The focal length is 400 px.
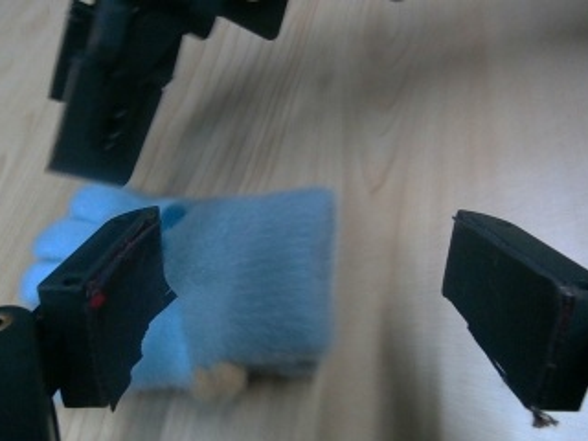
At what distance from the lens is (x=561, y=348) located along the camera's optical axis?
0.220 feet

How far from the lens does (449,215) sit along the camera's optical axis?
0.152 meters

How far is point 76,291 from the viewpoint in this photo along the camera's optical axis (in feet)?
0.207

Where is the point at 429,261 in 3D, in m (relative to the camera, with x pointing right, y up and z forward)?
(0.048, -0.015, 0.145)

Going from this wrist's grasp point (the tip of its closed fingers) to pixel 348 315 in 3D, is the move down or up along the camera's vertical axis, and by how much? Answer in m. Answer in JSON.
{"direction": "down", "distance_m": 0.025}

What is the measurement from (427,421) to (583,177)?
0.104 m

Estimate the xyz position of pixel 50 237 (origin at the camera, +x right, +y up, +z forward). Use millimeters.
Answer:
(-102, -7, 161)

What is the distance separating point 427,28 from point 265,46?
8.8 centimetres

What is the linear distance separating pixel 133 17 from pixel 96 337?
81mm

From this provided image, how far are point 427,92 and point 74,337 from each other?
0.576ft

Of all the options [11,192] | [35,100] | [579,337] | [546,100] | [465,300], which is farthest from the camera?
[35,100]

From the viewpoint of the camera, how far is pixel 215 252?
0.147m

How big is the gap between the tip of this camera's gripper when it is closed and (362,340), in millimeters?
44

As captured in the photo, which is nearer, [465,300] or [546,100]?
[465,300]

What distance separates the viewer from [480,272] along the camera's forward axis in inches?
3.39

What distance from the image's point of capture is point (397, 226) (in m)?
0.154

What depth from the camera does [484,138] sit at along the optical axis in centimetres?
16.8

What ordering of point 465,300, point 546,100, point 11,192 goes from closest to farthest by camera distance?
point 465,300
point 546,100
point 11,192

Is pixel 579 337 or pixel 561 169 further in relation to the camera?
pixel 561 169

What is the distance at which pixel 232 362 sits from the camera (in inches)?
5.13

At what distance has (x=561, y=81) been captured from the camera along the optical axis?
0.575ft

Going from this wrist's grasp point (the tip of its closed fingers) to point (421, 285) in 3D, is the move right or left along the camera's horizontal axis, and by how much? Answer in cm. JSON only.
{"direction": "right", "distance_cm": 4.2}

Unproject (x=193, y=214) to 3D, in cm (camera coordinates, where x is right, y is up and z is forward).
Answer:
(-4.1, 0.3, 16.0)

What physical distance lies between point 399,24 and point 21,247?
228 millimetres

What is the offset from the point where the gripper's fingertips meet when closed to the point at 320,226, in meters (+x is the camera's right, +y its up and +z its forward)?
(0.007, 0.005, 0.033)

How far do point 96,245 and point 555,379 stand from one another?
0.087m
